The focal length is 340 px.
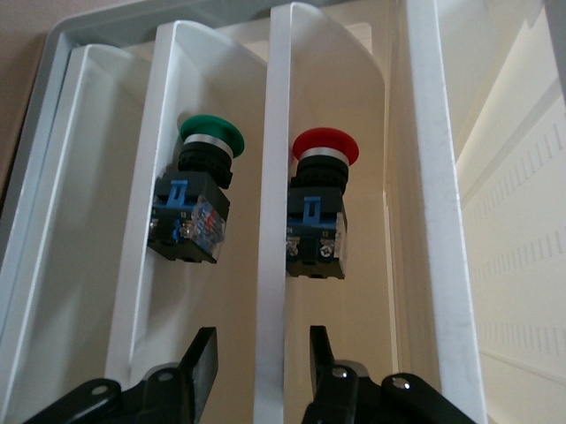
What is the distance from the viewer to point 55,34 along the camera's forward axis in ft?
0.701

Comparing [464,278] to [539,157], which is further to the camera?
[539,157]

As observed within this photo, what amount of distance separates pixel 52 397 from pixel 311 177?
18.2 centimetres

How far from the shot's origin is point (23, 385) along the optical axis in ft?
0.562

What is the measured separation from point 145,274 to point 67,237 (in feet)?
0.247

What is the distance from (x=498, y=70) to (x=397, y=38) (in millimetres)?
102

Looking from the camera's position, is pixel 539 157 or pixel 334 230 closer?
pixel 334 230

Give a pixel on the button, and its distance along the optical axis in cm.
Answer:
[321,208], 16.7 cm

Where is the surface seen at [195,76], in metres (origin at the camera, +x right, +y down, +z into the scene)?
(-0.057, -0.089, 0.218)

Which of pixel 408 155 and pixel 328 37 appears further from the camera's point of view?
pixel 328 37

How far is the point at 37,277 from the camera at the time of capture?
182 millimetres

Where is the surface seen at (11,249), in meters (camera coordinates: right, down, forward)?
(-0.143, 0.018, 0.178)

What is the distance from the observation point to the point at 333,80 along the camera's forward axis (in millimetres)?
231

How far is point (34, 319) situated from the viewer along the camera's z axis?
0.179 m

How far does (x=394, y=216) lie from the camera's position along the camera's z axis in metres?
0.217

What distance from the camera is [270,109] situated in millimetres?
171

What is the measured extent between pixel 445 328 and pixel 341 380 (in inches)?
1.46

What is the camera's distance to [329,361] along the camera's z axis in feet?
0.413
